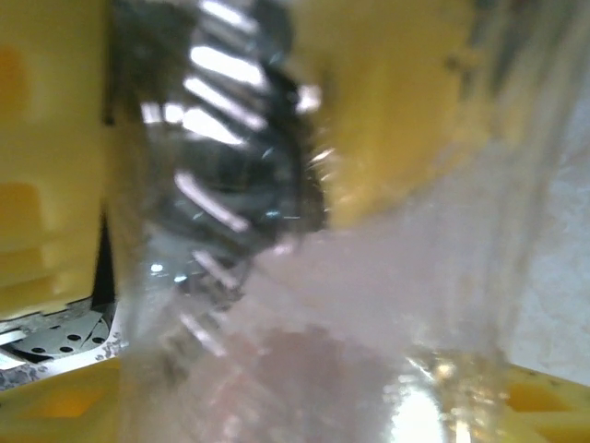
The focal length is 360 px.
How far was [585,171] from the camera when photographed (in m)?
0.369

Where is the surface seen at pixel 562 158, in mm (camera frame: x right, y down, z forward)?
(292, -73, 391)

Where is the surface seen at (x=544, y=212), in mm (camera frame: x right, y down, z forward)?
(262, -13, 377)

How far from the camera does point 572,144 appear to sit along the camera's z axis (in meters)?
0.392

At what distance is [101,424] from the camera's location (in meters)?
0.058

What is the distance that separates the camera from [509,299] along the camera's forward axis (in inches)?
14.03

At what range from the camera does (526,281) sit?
0.355 meters

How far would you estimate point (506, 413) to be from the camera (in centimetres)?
6.0

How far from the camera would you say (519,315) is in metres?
0.343

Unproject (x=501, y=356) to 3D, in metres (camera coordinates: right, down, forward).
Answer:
(0.193, 0.123, 0.337)

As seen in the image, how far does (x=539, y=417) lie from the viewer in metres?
0.062

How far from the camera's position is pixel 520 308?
346mm
